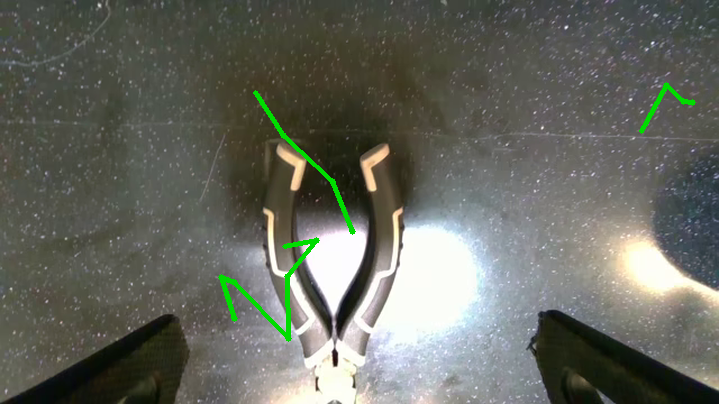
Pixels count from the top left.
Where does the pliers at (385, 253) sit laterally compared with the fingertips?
right 0.010 meters

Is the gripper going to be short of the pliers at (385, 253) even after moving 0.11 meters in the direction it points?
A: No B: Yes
A

